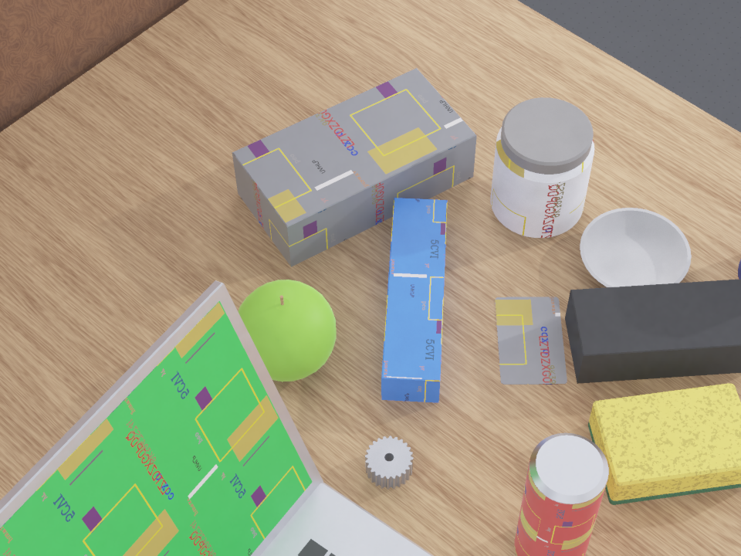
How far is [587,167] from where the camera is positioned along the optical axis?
1.10 meters

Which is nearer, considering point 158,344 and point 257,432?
point 158,344

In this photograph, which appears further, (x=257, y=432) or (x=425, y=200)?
(x=425, y=200)

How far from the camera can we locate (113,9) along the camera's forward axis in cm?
129.1

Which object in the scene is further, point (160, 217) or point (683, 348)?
point (160, 217)

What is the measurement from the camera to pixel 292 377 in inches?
41.17

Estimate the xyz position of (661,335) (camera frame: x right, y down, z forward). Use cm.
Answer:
(23.1, 4.6, 105.2)

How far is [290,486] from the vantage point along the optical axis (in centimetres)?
98.6

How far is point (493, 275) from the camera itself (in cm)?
114.1

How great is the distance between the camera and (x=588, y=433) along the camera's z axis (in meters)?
1.05

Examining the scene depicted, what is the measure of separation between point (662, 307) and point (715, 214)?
15.4 cm

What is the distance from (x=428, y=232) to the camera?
1.12 m

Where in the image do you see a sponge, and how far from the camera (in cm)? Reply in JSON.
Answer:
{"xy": [669, 442], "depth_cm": 100.5}

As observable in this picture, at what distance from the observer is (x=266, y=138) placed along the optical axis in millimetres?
1158

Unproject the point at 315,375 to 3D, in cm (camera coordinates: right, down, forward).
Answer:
(-4.5, 8.0, 108.4)

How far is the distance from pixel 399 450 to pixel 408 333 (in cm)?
9.8

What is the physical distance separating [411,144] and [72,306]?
32.2 centimetres

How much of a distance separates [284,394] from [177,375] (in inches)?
8.57
